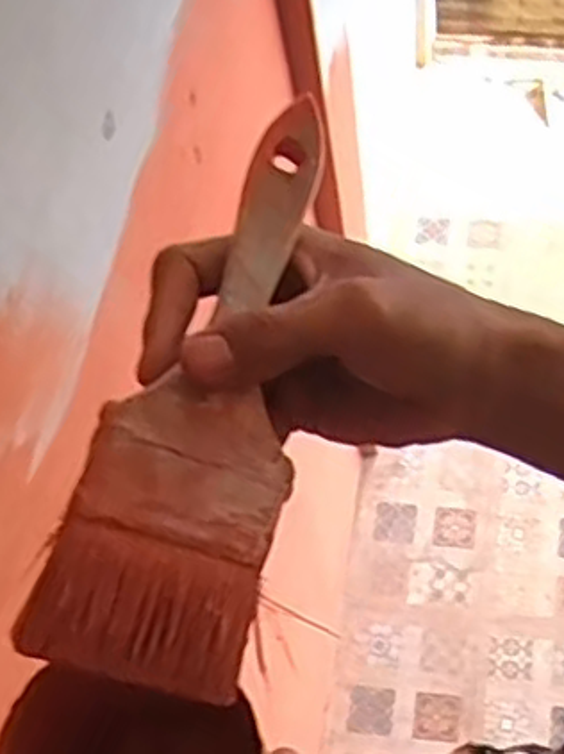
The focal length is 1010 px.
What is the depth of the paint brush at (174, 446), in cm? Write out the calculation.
Edges: (305, 96), (151, 689)
Real span across the line of sight ≈ 19.6 cm
Span in pixels = sqrt((305 - 151)^2 + (689 - 96)^2) = 613 px
Distance from the camera = focal length * real span / span in pixels = 1010 * 19.6 / 613 = 32.3 cm
